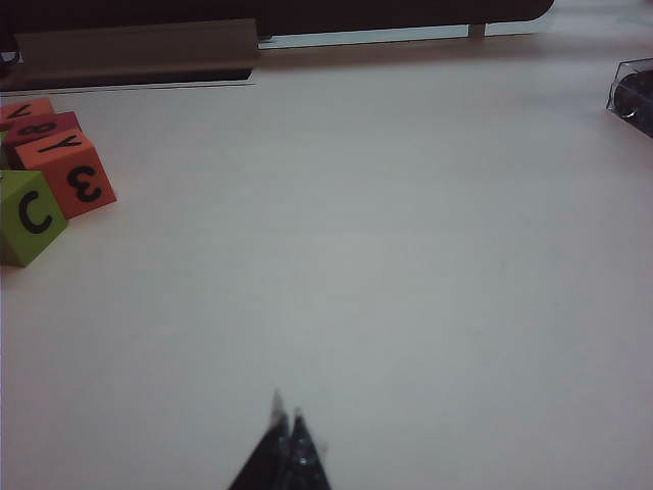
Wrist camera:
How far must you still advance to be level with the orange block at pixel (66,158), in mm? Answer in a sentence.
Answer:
The approach depth from the fingertips to the orange block at pixel (66,158) is about 270 mm.
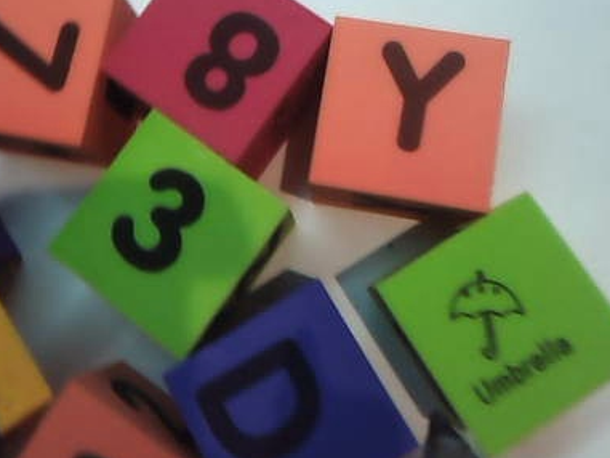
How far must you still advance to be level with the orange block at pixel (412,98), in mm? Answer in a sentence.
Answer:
The approach depth from the fingertips to the orange block at pixel (412,98) is about 122 mm.
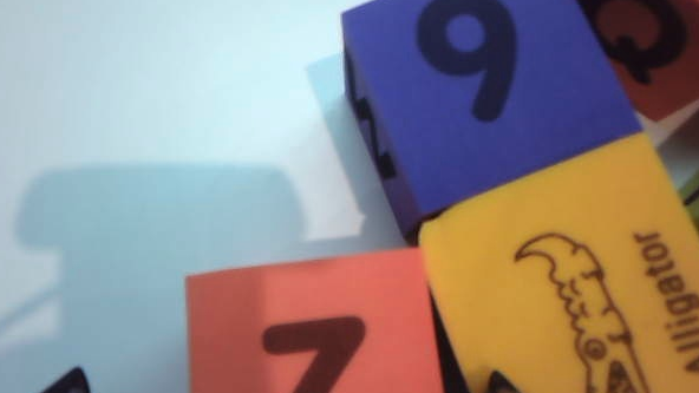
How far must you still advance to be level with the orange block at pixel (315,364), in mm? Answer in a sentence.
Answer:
The approach depth from the fingertips to the orange block at pixel (315,364) is about 10 mm.
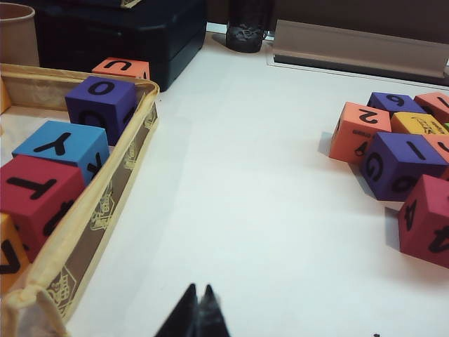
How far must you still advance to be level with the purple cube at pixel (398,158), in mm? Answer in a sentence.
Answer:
The approach depth from the fingertips to the purple cube at pixel (398,158) is about 203 mm.
